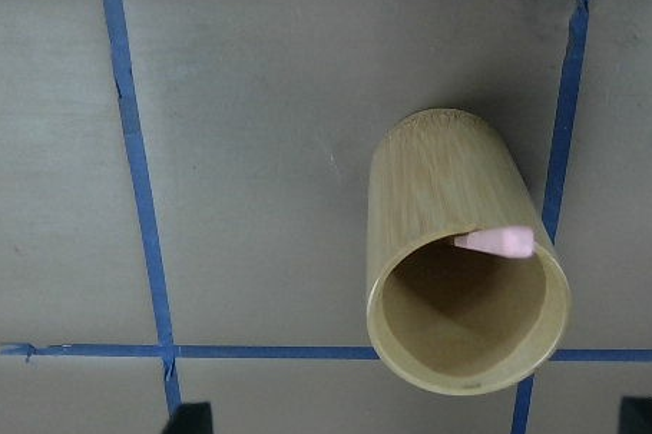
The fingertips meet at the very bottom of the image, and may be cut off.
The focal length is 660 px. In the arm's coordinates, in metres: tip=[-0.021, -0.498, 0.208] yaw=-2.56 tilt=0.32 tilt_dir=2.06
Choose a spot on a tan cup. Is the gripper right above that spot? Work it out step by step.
Tan cup: pixel (463, 321)
Where the gripper would land: (399, 178)
Error right in the image ≈ 0.031 m
Error up in the image ≈ -0.072 m
Image right, in the arm's axes = (cos(yaw), sin(yaw)) = (cos(-2.56), sin(-2.56)) = (-0.836, -0.549)
Image up, in the arm's axes = (-sin(yaw), cos(yaw)) = (0.549, -0.836)
Move = error right · image right + error up · image up = 0.031 · (-0.836, -0.549) + (-0.072) · (0.549, -0.836) = (-0.065, 0.043) m
Goal = tip + move = (-0.021, -0.498) + (-0.065, 0.043) = (-0.086, -0.455) m
Length of the move = √((-0.065)² + 0.043²) = 0.078 m
Lined up (within 0.02 m)? 0.078 ≥ 0.02, so no
